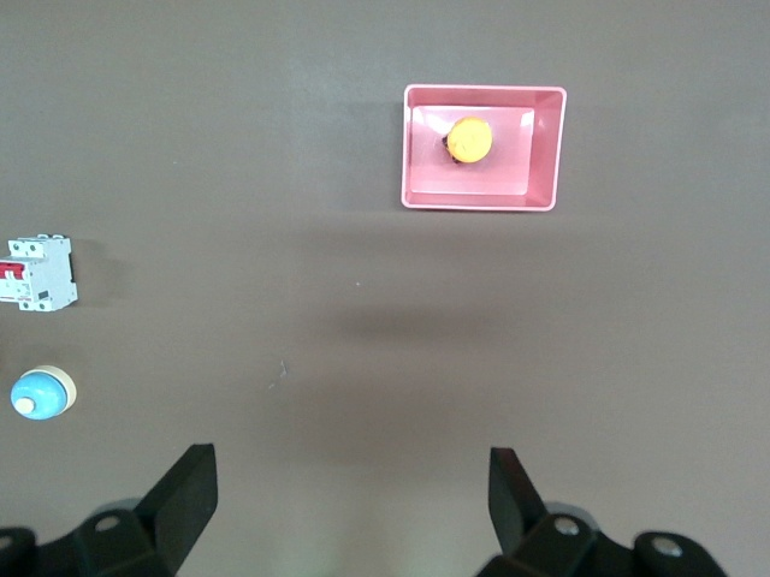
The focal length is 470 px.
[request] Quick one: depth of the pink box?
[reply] Estimated at 0.499 meters.
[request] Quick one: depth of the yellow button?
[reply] Estimated at 0.410 meters.
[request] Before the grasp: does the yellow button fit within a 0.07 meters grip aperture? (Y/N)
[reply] Y
